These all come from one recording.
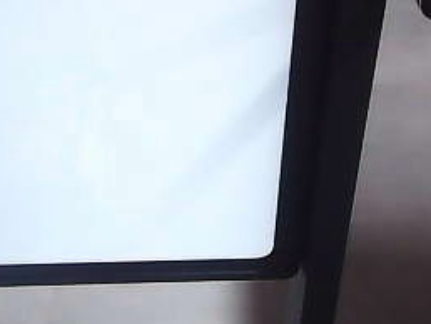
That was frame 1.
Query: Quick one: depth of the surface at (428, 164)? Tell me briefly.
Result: 5.9 ft or so.
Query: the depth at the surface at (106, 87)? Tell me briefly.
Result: It's roughly 1.3 ft from the lens.
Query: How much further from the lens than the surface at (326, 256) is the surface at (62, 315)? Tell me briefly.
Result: Close to 3.2 ft.
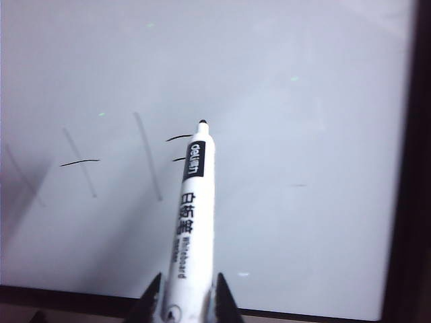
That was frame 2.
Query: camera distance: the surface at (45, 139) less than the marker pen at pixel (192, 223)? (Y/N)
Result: N.
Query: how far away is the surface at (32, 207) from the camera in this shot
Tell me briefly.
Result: Roughly 1.5 ft from the viewpoint.
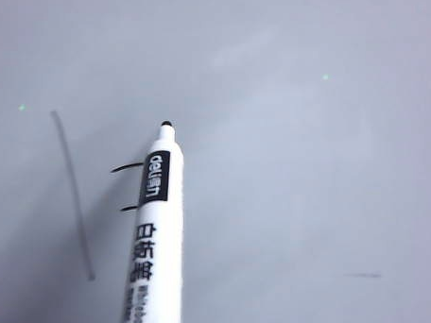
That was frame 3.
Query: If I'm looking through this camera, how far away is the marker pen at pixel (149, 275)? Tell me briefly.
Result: Roughly 0.4 ft.
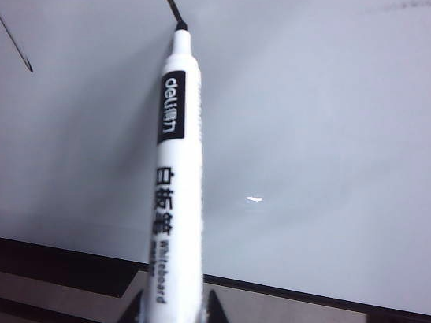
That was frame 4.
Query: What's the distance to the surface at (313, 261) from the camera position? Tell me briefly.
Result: That's 0.9 ft.
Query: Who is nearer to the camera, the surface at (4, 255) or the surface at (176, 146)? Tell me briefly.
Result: Looks like the surface at (176, 146).
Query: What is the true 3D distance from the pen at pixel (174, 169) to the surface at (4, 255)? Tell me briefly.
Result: It's about 1.3 ft.
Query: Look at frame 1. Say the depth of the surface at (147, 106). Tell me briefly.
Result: Approximately 1.3 ft.
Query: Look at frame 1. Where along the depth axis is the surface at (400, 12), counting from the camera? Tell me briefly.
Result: The depth is 8.5 ft.
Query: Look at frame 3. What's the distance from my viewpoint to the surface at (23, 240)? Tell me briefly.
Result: Approximately 1.0 ft.
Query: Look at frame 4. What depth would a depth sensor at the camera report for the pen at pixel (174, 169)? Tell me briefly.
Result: Depth: 0.4 ft.
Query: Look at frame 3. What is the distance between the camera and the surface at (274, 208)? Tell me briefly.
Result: 0.8 ft or so.
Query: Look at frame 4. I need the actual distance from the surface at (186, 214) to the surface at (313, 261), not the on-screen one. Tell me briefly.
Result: approx 0.7 ft
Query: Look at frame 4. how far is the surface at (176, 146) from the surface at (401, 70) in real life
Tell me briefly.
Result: Just about 0.3 ft.
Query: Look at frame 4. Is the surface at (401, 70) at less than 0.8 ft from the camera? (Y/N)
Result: Y.
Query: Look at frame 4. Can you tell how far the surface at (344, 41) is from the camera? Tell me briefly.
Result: Depth: 0.5 ft.
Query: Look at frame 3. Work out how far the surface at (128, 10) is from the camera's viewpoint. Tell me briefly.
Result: Close to 0.7 ft.
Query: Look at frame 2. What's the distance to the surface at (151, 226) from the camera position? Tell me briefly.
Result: Its depth is about 1.4 ft.
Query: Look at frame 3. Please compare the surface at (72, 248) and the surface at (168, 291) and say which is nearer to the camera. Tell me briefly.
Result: The surface at (168, 291), it seems.
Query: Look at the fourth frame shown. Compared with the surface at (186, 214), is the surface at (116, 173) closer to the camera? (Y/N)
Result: N.
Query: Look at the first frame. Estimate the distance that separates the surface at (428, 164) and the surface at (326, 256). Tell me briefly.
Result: Roughly 4.7 ft in a straight line.
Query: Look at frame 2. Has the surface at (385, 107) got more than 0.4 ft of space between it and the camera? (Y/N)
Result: Y.
